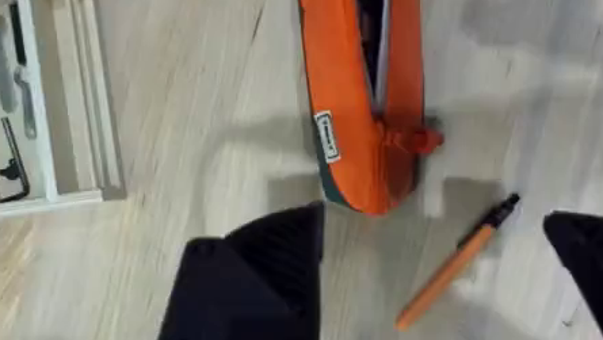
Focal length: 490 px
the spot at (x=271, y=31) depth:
16.6 in
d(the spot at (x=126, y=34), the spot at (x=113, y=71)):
1.3 in
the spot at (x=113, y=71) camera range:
17.0 in
